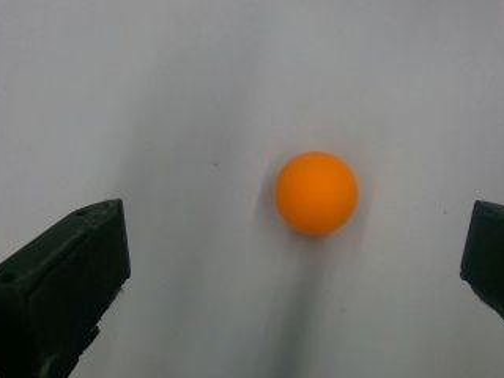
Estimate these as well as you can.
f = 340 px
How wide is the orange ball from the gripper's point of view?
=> 38mm
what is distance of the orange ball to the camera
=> 154mm
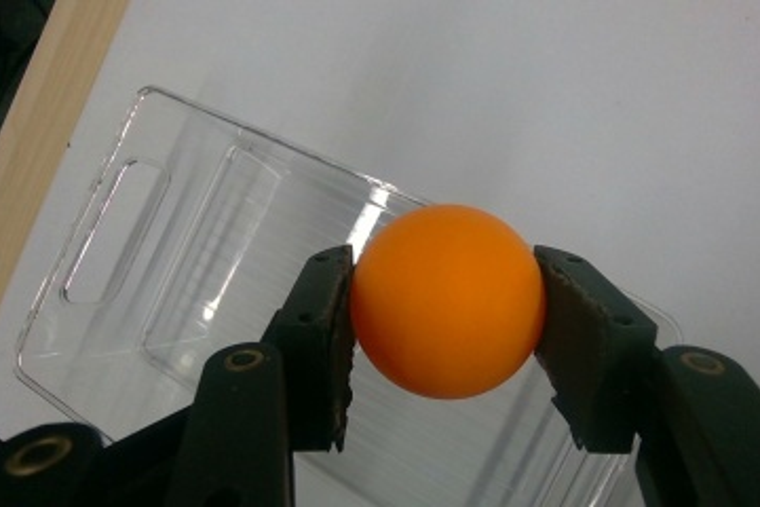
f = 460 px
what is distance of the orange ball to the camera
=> 74mm
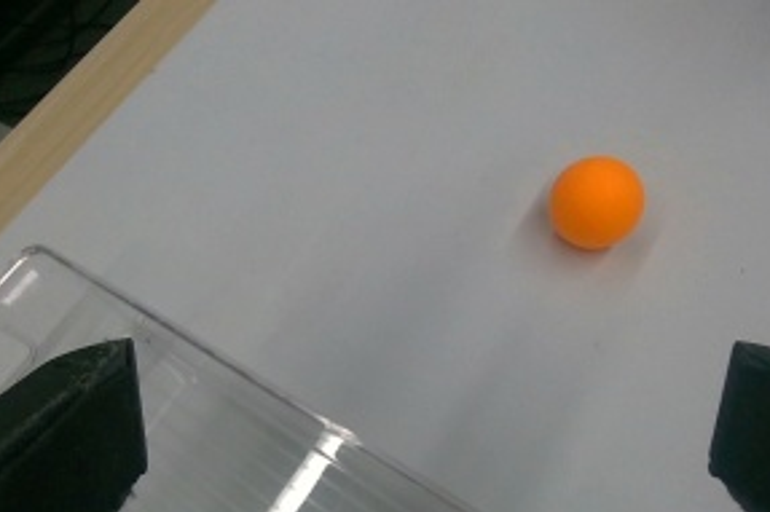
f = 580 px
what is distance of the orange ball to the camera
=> 247mm
